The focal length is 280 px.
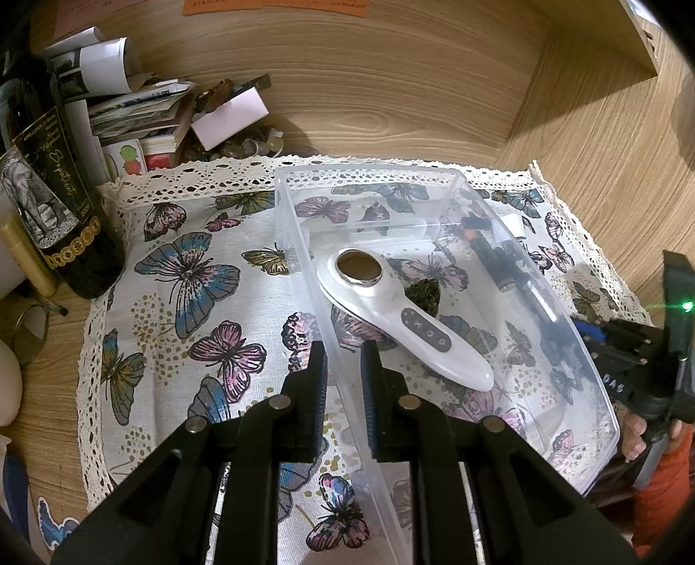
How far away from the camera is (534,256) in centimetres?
29.7

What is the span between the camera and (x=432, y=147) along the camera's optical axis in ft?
1.306

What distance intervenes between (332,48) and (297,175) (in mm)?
211

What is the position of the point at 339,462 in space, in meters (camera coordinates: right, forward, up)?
(-0.005, 0.139, -0.107)

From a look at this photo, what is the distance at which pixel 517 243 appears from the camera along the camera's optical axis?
0.599 ft

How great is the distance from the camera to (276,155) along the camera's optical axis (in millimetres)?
254

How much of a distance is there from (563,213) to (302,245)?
42.5cm

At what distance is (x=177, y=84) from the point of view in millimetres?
149

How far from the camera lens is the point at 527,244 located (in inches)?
12.15

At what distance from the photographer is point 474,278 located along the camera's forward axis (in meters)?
0.248

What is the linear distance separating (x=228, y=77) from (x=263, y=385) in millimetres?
317

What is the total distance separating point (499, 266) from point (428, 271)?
0.216ft

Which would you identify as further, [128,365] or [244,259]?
[244,259]

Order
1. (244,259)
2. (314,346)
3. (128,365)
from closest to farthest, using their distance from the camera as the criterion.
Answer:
(314,346) → (128,365) → (244,259)

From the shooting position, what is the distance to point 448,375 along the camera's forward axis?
6.76 inches

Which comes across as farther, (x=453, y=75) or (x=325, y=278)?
(x=453, y=75)

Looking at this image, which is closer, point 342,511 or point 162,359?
point 342,511

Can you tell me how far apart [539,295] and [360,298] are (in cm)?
13.8

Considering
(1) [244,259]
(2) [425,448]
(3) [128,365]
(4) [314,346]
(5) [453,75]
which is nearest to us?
(2) [425,448]

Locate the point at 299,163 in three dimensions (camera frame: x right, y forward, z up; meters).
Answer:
(-0.047, 0.254, 0.118)

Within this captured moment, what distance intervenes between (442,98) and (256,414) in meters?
0.439

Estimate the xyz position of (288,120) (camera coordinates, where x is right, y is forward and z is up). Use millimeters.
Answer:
(-75, 301, 206)

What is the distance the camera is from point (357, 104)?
1.020 ft
